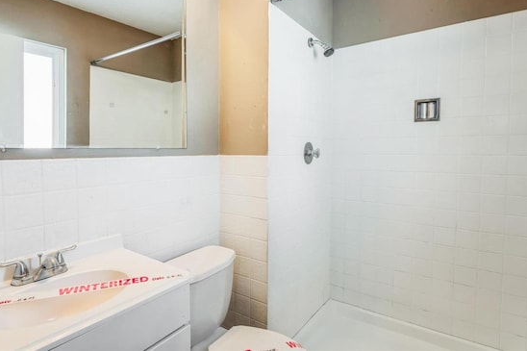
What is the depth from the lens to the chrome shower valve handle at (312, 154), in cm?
188.9
